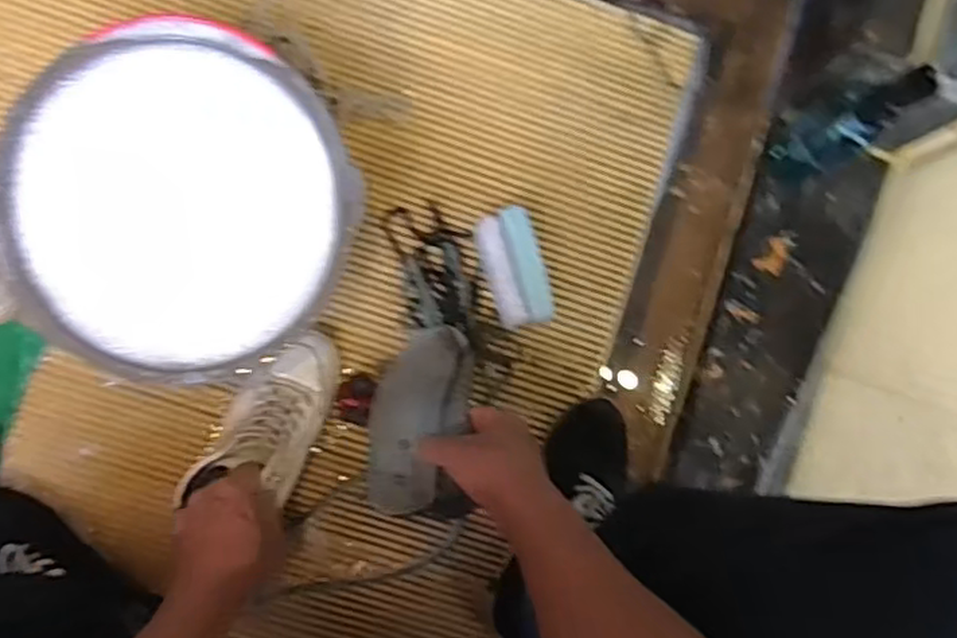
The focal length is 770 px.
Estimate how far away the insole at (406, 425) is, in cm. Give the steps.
Endpoints: (435, 325), (400, 518)
True span ≈ 18.1 cm
Apparent span = √((435 − 400)² + (518 − 325)²) = 196 px
Depth = focal length × true span ÷ apparent span = 770 × 18.1 ÷ 196 = 71.1 cm
